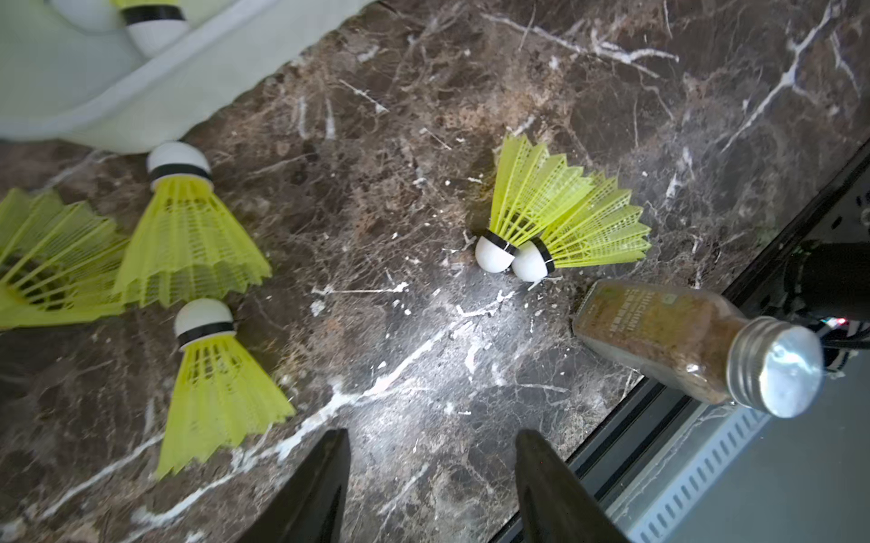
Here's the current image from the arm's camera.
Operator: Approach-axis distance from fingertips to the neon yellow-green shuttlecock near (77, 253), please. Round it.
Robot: About 9cm
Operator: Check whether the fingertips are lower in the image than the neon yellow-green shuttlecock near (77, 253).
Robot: Yes
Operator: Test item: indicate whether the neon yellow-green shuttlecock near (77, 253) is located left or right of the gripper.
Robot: Left
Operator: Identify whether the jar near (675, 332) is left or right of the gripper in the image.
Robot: Right
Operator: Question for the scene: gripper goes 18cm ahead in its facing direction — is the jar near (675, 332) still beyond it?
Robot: No
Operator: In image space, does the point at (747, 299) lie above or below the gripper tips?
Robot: Above
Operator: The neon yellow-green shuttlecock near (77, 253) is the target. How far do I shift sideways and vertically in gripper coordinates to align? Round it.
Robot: 20cm to the left, then 2cm up
